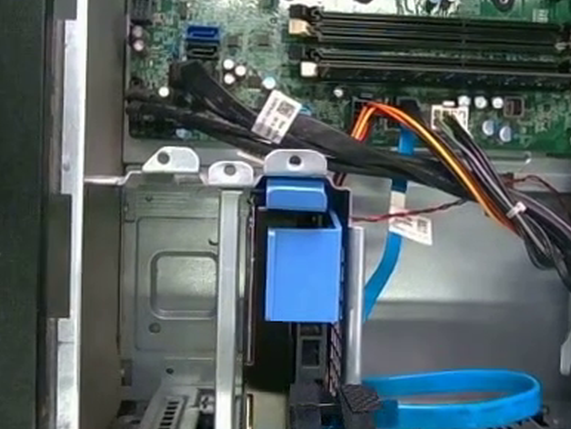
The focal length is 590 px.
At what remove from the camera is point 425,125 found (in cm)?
26.1

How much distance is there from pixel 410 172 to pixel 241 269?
11.3cm

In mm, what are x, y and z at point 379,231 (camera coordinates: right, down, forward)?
(52, 9, 326)

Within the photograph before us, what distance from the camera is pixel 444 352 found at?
13.11 inches

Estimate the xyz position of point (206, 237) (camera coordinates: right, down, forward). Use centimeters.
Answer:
(-4.2, 1.2, 31.8)

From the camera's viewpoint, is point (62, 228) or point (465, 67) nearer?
point (62, 228)

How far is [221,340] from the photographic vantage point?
16.9 centimetres

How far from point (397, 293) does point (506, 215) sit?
9.3 centimetres

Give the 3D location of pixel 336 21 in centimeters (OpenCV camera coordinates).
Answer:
(2.6, -9.8, 29.4)

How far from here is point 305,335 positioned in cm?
17.1

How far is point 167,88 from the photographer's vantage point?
286 mm

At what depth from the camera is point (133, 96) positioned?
0.283m

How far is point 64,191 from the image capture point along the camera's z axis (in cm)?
15.1

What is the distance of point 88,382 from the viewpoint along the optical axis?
0.799 ft

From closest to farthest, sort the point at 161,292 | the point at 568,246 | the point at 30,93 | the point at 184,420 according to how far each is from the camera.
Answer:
the point at 30,93 → the point at 568,246 → the point at 184,420 → the point at 161,292

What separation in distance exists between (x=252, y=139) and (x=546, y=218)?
5.21 inches

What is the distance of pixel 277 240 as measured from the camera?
164 mm

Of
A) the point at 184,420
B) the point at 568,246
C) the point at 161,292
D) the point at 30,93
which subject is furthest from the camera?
the point at 161,292

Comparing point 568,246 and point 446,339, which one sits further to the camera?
point 446,339

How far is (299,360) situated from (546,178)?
21.1cm

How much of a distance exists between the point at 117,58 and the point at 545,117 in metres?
0.223

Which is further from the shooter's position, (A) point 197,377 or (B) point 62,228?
(A) point 197,377

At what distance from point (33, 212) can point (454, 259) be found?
0.245 meters
